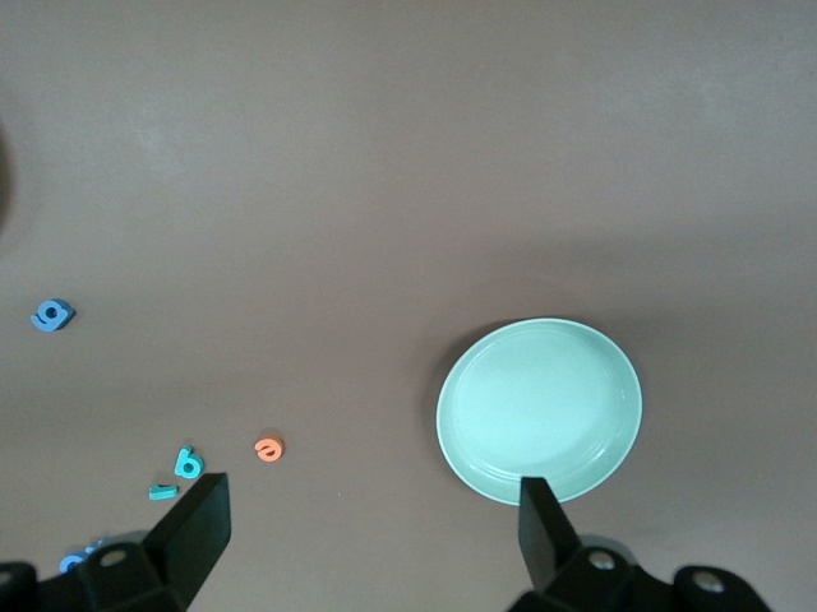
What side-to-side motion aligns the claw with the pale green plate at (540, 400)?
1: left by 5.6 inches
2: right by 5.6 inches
2
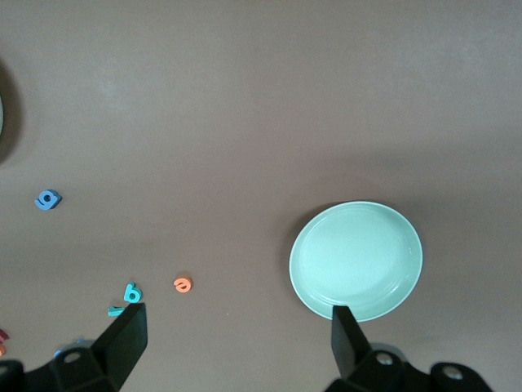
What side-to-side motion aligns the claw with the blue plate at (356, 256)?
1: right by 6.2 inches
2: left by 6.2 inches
1
